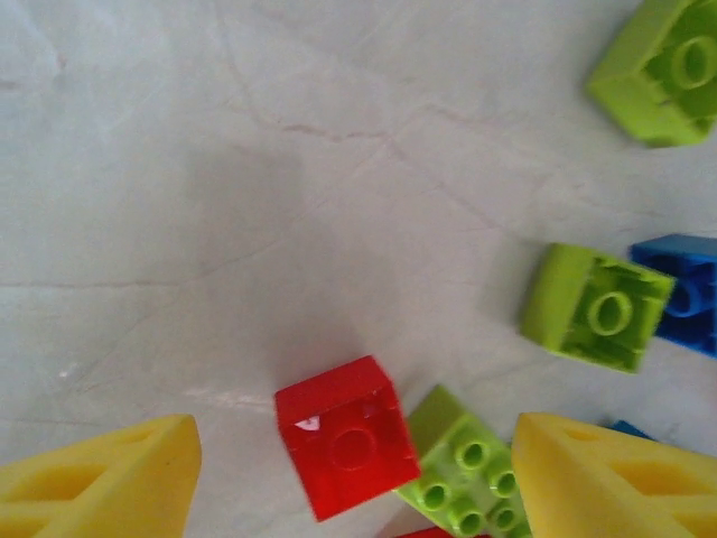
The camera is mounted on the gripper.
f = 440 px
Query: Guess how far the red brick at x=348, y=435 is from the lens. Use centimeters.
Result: Approximately 11.7 cm.
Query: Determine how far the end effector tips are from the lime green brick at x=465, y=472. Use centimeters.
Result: 5.6 cm away.
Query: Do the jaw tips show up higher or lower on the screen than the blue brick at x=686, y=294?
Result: The jaw tips are lower in the shot.
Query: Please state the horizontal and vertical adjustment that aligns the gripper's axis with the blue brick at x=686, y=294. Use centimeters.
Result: Shift 10.4 cm right and 0.6 cm up.
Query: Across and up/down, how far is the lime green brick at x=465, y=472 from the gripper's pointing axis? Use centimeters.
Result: Shift 3.3 cm right and 3.9 cm down.
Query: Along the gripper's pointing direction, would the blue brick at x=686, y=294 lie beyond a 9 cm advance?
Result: No.
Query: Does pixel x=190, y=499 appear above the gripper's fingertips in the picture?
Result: No.
